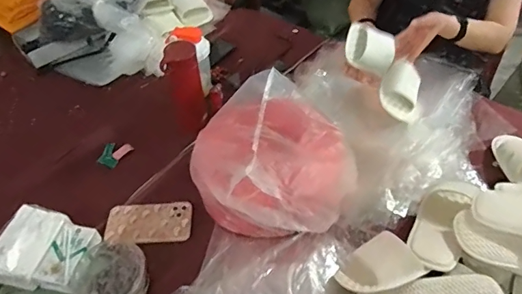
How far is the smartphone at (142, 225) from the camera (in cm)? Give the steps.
Opposite edges: (105, 225), (191, 222)
Actual span across the view: about 17.1 cm
Span in the image = sqrt((191 - 105)^2 + (225 - 222)^2) = 86 px
Focal length: about 430 px
Distance from the camera = focal length * actual span / span in the image = 430 * 17.1 / 86 = 85.5 cm
